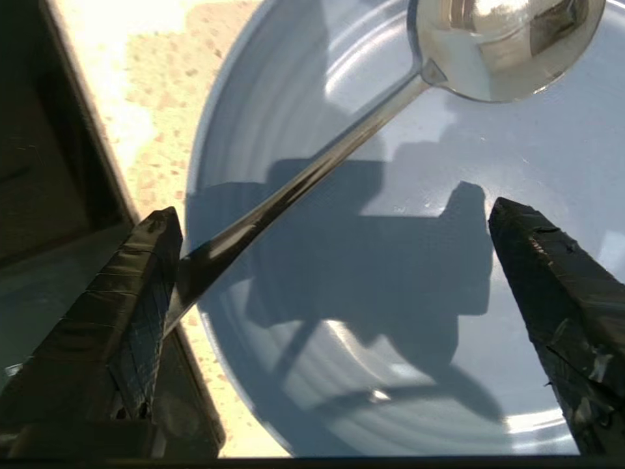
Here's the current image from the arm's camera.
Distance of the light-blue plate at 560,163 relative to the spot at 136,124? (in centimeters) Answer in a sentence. The segment joining the spot at 136,124 and the light-blue plate at 560,163 has a length of 15 cm.
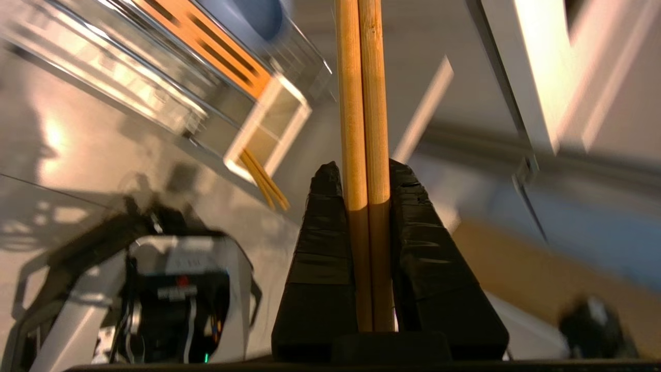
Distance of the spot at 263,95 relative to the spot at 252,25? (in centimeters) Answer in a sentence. The segment joining the spot at 252,25 and the spot at 263,95 has a length of 10 cm.
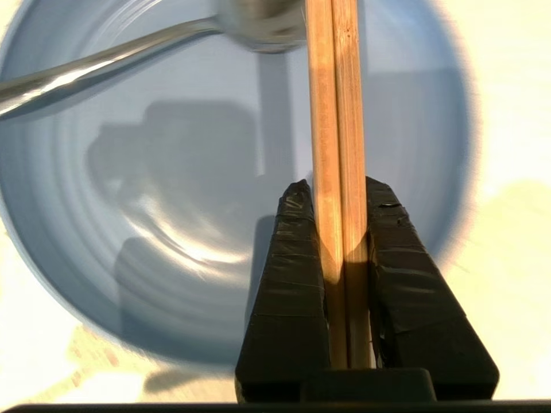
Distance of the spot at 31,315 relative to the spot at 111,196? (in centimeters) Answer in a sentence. The segment joining the spot at 111,196 and the spot at 31,315 has a length of 6 cm.
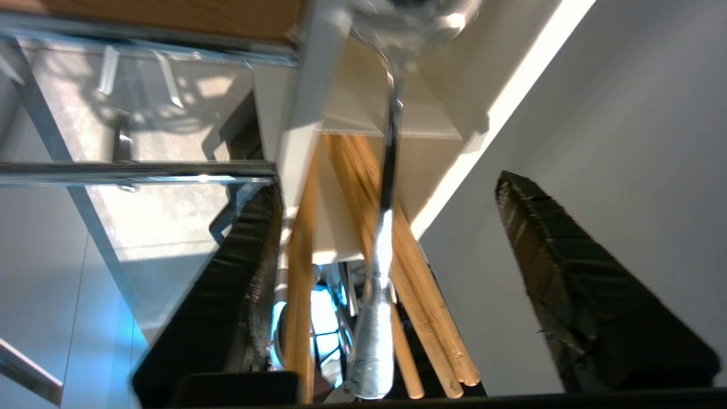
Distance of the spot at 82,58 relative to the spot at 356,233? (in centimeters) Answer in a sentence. The segment joining the spot at 356,233 and the spot at 82,58 has a length of 61 cm.
